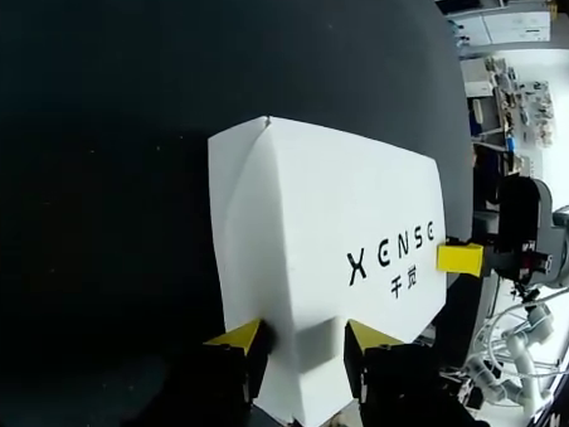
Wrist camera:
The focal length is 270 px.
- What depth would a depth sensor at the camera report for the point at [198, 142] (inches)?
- The camera depth at the point at [198, 142] is 4.7 in.
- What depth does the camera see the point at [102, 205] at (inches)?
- The z-distance from the camera to the point at [102, 205] is 3.6 in.
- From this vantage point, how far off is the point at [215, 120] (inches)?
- The distance from the camera to the point at [215, 120] comes out to 4.9 in.
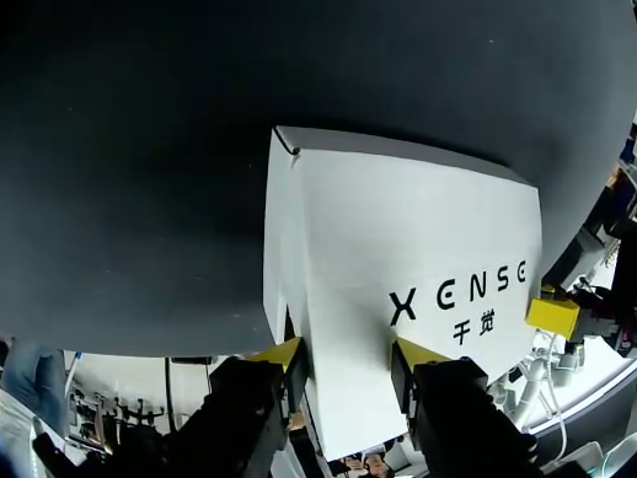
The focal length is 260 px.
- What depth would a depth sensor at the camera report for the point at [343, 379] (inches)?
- The camera depth at the point at [343, 379] is 4.2 in.
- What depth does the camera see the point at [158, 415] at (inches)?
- The z-distance from the camera to the point at [158, 415] is 90.3 in.
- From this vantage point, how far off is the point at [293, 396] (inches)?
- The distance from the camera to the point at [293, 396] comes out to 3.5 in.
